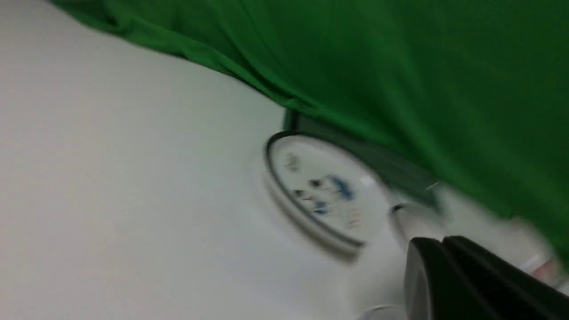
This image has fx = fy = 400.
Prompt: How far is the surface at [487, 164] located from the surface at [341, 282]? In centimetres, please. Reply in plain English.
Response: Taking depth into account, the surface at [487, 164] and the surface at [341, 282] are 45.8 cm apart.

Prompt: How far is the surface at [4, 191] located from the surface at [497, 136]? In centimetres, please. Reply in plain English.
Response: Taking depth into account, the surface at [4, 191] and the surface at [497, 136] are 67.3 cm apart.

Prompt: How far is the surface at [262, 116] located from the surface at [295, 54]? In centimetres, please. Reply in plain English.
Response: Taking depth into account, the surface at [262, 116] and the surface at [295, 54] are 11.7 cm apart.

Prompt: depth of the surface at [262, 116]
In centimetres, please. Reply in plain English.
Response: The z-distance from the camera to the surface at [262, 116] is 56.0 cm.

Prompt: Is the surface at [4, 191] more than 13 cm from where the picture was taken?
Response: yep

